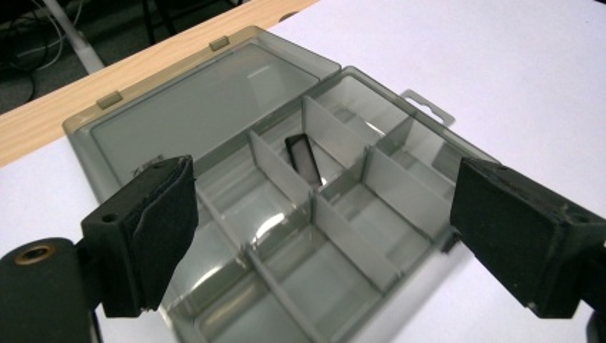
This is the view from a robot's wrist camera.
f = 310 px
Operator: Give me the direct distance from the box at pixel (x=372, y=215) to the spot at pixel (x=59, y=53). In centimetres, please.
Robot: 177 cm
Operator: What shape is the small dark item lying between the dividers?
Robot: A thin rectangle
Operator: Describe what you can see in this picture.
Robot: An open, see-through grey plastic organiser with dividers sits on a white surface between two black gripper fingers, with a small dark item in one of its sections.
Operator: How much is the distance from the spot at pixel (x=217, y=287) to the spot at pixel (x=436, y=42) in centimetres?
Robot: 31 cm
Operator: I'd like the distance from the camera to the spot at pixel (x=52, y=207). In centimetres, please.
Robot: 22 cm
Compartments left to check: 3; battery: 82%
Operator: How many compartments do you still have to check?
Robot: You have 3 compartments left to check.
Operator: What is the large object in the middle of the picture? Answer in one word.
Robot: Box
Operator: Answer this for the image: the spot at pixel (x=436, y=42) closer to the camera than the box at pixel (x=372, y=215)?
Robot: No
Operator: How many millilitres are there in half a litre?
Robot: There are 500 millilitres in half a litre.
